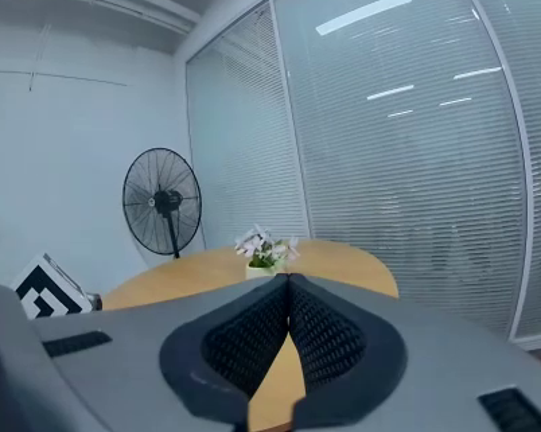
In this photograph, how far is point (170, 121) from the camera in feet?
5.677

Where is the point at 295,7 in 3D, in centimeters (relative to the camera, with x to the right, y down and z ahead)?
(12.8, -127.9, 84.3)

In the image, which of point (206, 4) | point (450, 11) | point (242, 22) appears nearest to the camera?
point (450, 11)

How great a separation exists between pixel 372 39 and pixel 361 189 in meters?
0.769

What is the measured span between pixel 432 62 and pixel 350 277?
0.968 meters

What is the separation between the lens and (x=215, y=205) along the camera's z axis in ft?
5.385

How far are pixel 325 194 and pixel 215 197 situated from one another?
0.925 metres

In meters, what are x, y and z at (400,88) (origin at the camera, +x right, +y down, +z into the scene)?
(0.590, -0.560, 0.688)

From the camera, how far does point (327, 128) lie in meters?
0.954

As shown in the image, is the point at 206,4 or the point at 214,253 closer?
the point at 214,253

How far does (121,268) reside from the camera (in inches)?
58.30

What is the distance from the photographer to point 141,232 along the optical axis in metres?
1.342

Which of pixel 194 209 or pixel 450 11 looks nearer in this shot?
pixel 450 11

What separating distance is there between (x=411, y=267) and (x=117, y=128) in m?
2.255

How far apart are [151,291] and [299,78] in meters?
1.231

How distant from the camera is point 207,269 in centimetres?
84.8

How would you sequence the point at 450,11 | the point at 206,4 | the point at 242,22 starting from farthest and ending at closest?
the point at 206,4
the point at 242,22
the point at 450,11

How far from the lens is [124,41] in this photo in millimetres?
1286

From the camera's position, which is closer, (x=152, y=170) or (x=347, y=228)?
(x=347, y=228)

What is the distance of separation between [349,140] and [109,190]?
5.765 ft

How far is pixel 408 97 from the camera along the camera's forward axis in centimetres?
68.1

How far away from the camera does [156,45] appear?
1.522m

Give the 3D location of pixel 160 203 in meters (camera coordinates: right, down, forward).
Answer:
(-0.807, -0.065, 1.424)
